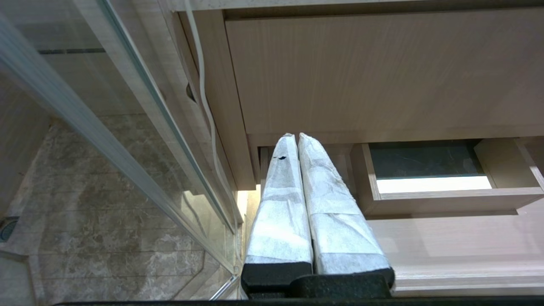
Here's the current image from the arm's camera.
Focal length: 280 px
From where the picture was taken, the surface at (x=188, y=131) is about 459 mm away.
The nearer to the camera, of the surface at (x=336, y=84) and the surface at (x=392, y=45), is the surface at (x=392, y=45).
The depth of the surface at (x=151, y=69) is 345 mm.
In camera coordinates, the surface at (x=297, y=45) has a depth of 398 mm.
The surface at (x=253, y=128) sits 563 mm from the camera.
